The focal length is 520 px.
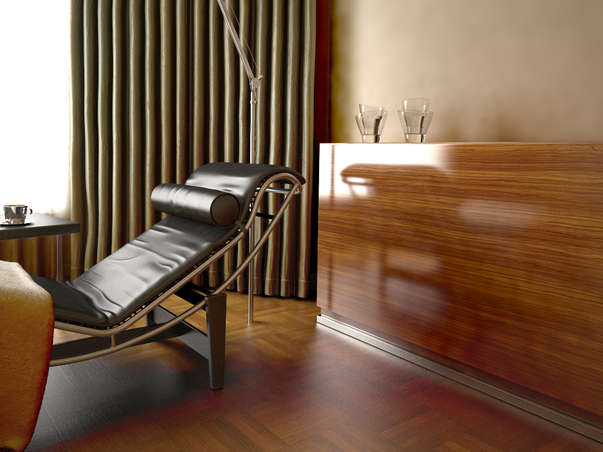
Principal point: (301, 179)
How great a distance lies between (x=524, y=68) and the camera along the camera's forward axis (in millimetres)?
2170

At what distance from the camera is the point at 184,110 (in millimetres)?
3093

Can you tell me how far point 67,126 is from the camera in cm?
325

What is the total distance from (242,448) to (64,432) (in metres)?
0.54

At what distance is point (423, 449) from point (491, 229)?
0.75 meters

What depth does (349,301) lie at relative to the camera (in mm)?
2402

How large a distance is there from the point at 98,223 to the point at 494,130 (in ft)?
7.71

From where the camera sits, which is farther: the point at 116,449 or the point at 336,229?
the point at 336,229

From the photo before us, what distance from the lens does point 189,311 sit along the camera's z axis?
1803 millimetres

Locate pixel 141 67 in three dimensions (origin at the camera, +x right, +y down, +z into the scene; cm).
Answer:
(-96, -67, 310)

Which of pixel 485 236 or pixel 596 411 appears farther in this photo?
pixel 485 236

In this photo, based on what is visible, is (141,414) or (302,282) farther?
(302,282)

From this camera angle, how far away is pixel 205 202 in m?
1.88

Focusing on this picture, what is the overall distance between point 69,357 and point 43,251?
188 centimetres

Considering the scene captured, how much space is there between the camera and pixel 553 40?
2071 millimetres

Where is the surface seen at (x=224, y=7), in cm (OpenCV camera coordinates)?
(-35, -79, 239)

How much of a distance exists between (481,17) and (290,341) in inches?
66.4

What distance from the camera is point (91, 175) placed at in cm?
316

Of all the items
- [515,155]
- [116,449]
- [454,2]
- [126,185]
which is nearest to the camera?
[116,449]

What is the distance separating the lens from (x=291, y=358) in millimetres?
2149

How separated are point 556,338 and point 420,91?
1.37 m

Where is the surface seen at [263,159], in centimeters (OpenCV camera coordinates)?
(-22, -11, 302)

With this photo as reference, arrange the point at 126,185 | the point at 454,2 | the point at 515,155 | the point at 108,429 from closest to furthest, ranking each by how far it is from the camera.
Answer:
the point at 108,429, the point at 515,155, the point at 454,2, the point at 126,185
